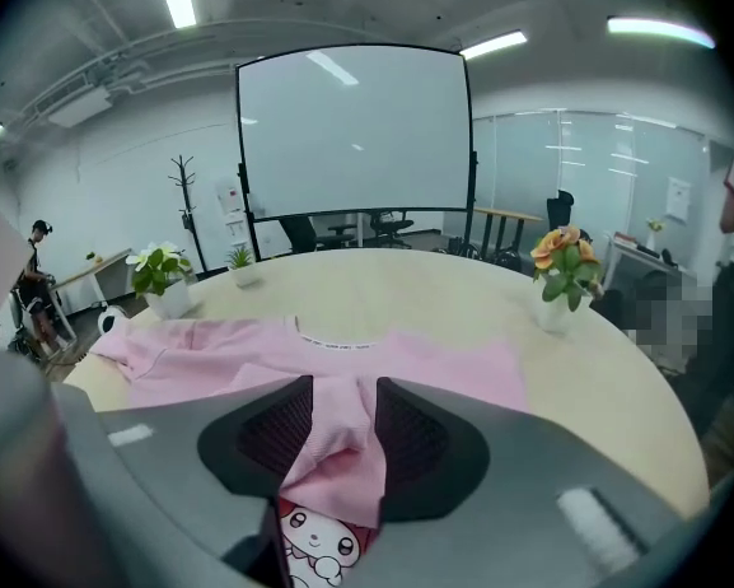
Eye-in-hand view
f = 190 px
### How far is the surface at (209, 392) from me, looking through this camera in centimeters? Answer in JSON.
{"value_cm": 14.9}

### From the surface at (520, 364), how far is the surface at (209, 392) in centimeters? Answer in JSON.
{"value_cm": 34.3}

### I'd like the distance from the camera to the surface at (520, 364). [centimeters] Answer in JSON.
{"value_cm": 19.1}

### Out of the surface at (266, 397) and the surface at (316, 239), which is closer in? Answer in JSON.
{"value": "surface at (266, 397)"}

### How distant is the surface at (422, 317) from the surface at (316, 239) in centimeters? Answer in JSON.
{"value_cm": 95.9}

